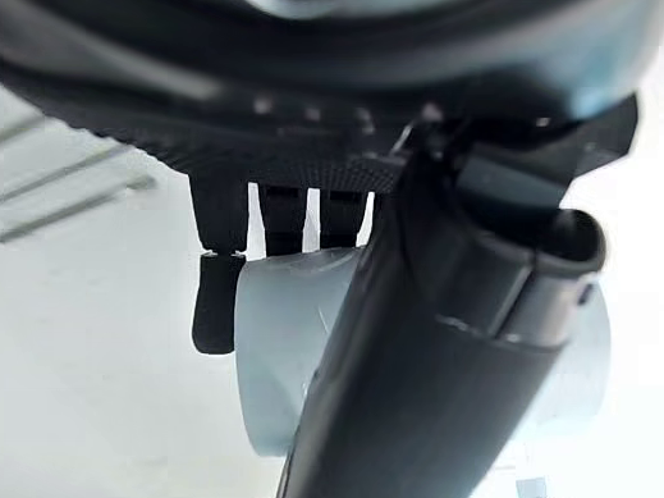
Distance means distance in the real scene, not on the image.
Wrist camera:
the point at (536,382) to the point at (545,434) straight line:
47 millimetres
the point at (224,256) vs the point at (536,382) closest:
the point at (536,382)
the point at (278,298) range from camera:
104 millimetres
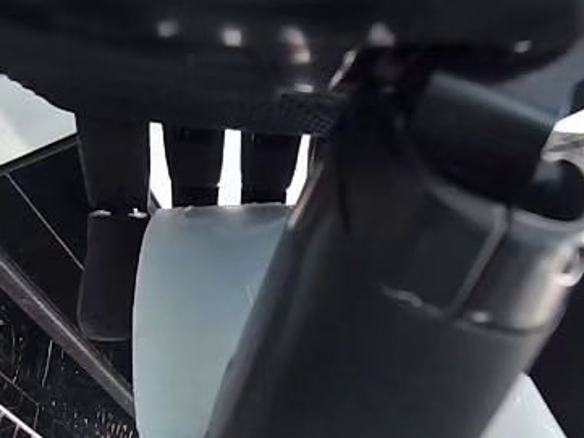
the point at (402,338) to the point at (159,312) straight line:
57 millimetres
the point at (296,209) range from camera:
60 millimetres
